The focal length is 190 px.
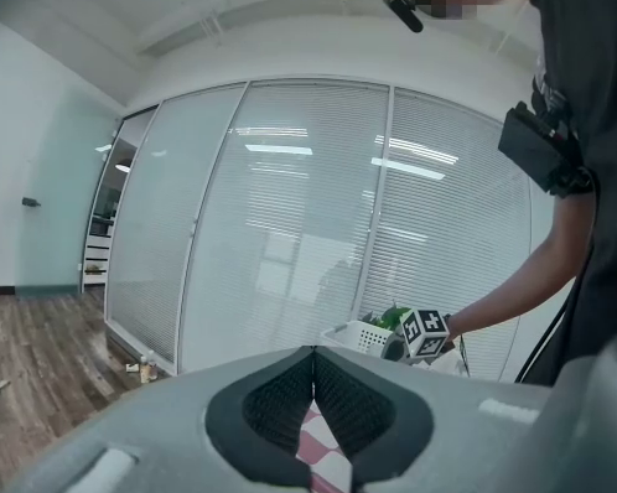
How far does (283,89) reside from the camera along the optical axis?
1201mm

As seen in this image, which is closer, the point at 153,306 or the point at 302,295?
the point at 302,295

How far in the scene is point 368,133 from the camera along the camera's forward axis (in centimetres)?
104.0

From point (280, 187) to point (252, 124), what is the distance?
1.923ft

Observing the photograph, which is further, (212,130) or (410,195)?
(212,130)

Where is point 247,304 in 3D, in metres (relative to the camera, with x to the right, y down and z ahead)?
(-0.364, 0.338, 1.050)

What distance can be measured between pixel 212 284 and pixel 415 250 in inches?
48.02

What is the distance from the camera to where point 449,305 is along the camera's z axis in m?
0.847

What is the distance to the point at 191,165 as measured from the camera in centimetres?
124.2

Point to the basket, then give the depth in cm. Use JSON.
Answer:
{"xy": [363, 337], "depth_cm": 59.7}

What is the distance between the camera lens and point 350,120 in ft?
3.519

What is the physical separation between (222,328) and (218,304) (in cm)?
16.0

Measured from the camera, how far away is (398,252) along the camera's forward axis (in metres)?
0.932

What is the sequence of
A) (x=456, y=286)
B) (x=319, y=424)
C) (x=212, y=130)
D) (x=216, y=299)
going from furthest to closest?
1. (x=212, y=130)
2. (x=216, y=299)
3. (x=456, y=286)
4. (x=319, y=424)

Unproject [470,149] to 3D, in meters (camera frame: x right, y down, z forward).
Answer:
(1.041, -0.652, 0.910)

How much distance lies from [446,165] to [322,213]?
823 millimetres

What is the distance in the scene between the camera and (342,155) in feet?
3.448

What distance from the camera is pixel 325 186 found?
104.6cm
